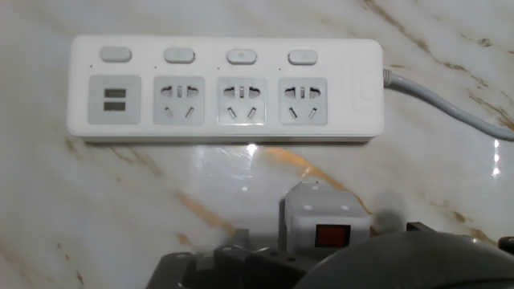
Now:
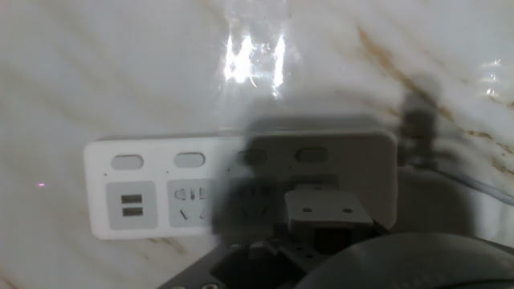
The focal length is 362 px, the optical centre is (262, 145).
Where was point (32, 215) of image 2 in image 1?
[0, 128]
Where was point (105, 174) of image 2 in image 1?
[91, 66]
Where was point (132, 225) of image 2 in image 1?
[111, 120]
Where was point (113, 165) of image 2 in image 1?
[100, 57]
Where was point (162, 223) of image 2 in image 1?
[145, 119]
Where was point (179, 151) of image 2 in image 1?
[169, 46]
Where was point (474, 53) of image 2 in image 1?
out of view
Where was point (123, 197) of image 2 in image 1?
[106, 90]
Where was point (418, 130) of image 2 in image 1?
[399, 60]
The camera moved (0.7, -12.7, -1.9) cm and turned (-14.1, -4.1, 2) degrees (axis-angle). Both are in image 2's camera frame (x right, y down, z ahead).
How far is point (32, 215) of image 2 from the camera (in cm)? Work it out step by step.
Match in image 1: (0, 128)
Lens distortion: small
Corrected for the turn = (0, 128) rotated by (14.1, 4.1, -2) degrees = (27, 48)
Shift in y = 48 - 215 = -167 px
Pixels from centre = 48 - 145 = -97 px
Depth = (focal length * move down - pixels from centre * move ahead) / shift = (362 * (-12.7) - (-97) * (-1.9)) / (-167) = (-4597.4 - 184.3) / (-167) = -4781.7 / (-167) = 28.6 cm
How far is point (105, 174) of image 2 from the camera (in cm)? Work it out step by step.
Match in image 1: (91, 66)
Lens distortion: small
Corrected for the turn = (91, 66) rotated by (14.1, 4.1, -2) degrees = (104, -24)
Shift in y = -24 - 174 = -198 px
Pixels from centre = -24 - 145 = -169 px
Depth = (focal length * move down - pixels from centre * move ahead) / shift = (362 * (-12.7) - (-169) * (-1.9)) / (-198) = (-4597.4 - 321.1) / (-198) = -4918.5 / (-198) = 24.8 cm
